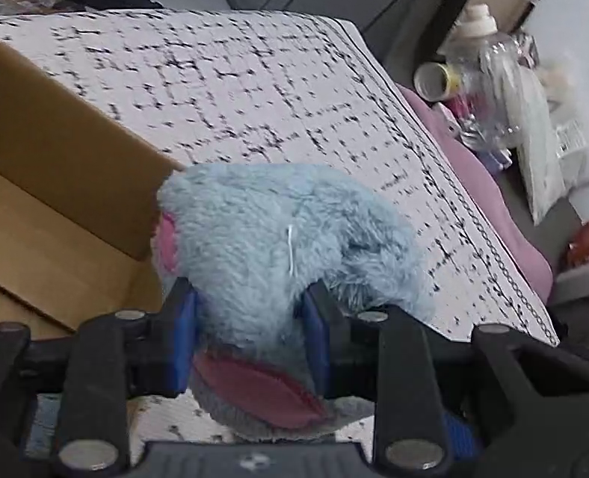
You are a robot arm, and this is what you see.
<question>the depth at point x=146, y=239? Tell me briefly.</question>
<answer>32.8 cm or so.</answer>
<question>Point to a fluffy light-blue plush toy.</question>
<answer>x=281, y=237</answer>
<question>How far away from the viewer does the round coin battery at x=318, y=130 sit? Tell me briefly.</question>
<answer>I can't find the round coin battery in this picture.</answer>
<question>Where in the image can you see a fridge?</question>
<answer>I can't answer that: there isn't a fridge in the photo.</answer>
